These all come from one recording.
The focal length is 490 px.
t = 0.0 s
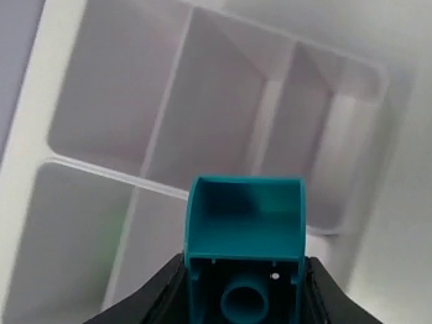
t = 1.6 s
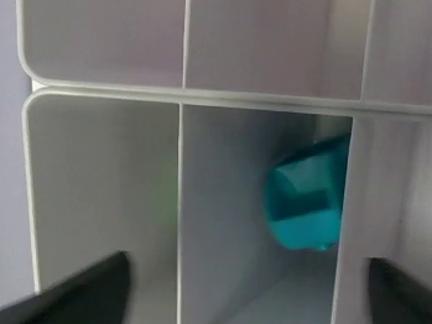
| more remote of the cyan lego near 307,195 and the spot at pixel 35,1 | cyan lego near 307,195 |
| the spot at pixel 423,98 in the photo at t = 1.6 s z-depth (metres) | 0.22 |
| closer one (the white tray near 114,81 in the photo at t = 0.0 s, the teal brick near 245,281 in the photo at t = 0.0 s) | teal brick |
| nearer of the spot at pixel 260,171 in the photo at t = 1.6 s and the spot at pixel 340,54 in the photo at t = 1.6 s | spot at pixel 260,171 in the photo at t = 1.6 s |
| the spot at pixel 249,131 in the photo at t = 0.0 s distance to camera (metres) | 0.35 |
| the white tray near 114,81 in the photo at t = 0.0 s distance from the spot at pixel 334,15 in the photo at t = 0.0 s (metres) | 0.16 |
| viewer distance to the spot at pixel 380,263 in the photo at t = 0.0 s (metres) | 0.31 |
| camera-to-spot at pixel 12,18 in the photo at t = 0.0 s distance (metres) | 0.43 |
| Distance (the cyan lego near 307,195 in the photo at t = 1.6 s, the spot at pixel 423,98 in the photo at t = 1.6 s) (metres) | 0.07 |
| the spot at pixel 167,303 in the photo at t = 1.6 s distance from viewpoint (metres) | 0.21 |
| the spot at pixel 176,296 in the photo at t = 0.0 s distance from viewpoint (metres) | 0.11 |
